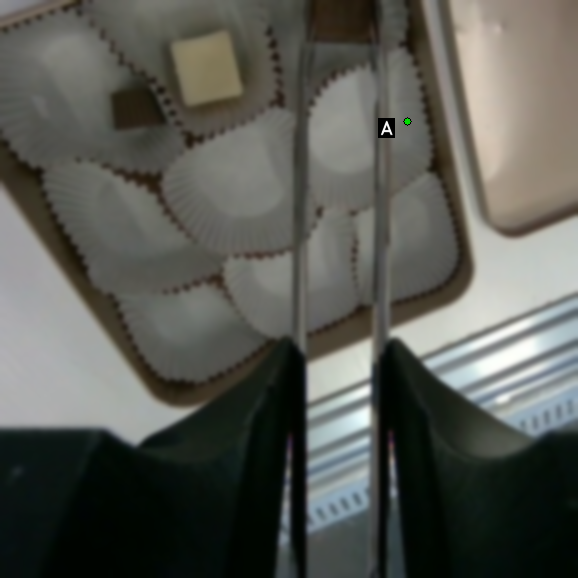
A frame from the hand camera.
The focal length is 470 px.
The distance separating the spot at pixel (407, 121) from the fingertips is 14.6 centimeters.
